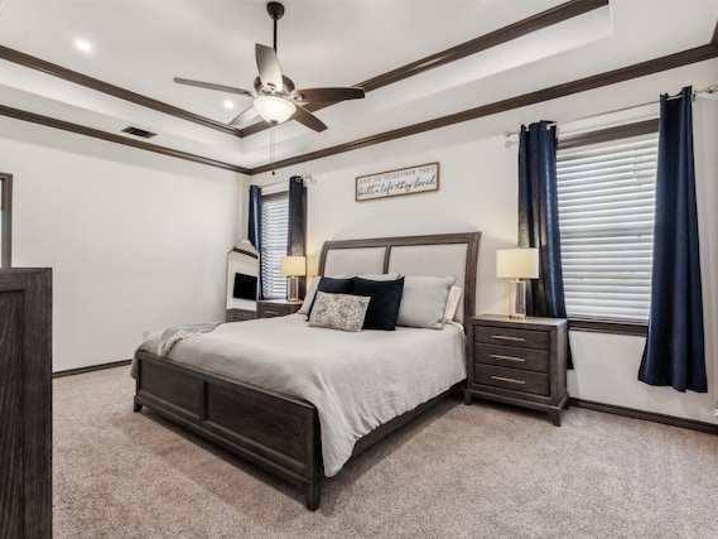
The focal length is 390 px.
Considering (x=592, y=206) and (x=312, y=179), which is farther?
(x=312, y=179)

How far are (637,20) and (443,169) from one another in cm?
187

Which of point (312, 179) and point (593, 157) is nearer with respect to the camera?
point (593, 157)

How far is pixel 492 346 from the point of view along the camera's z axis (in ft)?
10.4

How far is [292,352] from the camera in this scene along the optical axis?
2245 mm

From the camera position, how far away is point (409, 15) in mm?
2827

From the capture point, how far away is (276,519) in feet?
5.92

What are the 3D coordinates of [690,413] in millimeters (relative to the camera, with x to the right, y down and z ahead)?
(2370, 1029, 2800)

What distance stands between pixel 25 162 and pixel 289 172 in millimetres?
2891

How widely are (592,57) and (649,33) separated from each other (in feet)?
1.14

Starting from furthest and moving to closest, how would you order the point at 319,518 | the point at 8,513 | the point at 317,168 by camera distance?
the point at 317,168 → the point at 319,518 → the point at 8,513

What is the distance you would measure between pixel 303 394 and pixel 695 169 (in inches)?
121

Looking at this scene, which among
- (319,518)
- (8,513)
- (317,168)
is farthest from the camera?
(317,168)

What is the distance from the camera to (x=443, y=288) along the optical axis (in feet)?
11.2

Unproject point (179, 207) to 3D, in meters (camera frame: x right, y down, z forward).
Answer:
(-2.41, -0.83, 5.18)

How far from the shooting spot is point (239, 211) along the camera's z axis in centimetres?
598

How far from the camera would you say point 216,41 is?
3102 mm

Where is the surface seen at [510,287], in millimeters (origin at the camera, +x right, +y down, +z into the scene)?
(1372, 161, 3536)

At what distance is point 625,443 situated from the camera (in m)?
2.58

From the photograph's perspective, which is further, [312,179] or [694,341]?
[312,179]

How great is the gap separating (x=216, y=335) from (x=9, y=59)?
120 inches

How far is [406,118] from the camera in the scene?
4022 mm

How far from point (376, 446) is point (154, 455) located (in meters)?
1.39
